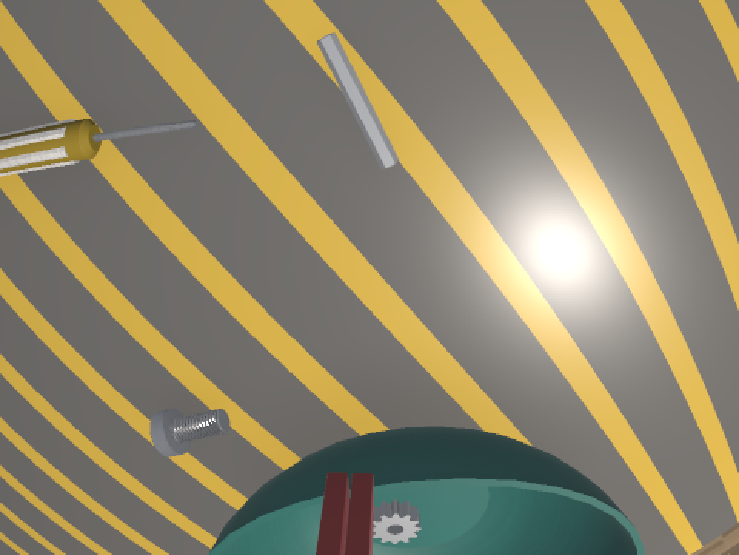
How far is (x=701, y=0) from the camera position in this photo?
14.9 cm

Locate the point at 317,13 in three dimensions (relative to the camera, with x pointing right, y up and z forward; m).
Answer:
(-0.019, 0.093, 0.160)

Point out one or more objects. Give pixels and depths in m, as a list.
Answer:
- bolt (182,430): 0.215 m
- screwdriver (43,147): 0.162 m
- gear (396,521): 0.239 m

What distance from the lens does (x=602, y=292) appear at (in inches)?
7.94

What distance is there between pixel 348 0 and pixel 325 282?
109 millimetres

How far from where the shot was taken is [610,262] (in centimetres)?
19.6

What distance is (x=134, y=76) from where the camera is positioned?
168 millimetres

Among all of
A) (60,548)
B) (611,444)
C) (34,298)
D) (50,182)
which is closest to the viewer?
(50,182)

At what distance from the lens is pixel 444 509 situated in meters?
0.25

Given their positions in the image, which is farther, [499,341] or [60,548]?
[60,548]

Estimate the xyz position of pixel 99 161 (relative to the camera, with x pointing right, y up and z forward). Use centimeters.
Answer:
(-11.1, 4.7, 18.1)

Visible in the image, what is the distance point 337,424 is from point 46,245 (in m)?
0.16

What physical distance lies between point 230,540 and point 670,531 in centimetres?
29.8

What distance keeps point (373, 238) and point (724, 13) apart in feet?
0.58

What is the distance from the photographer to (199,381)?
0.22 metres

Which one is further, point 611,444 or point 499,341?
point 611,444

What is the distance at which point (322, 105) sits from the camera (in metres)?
0.17

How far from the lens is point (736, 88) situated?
163 millimetres
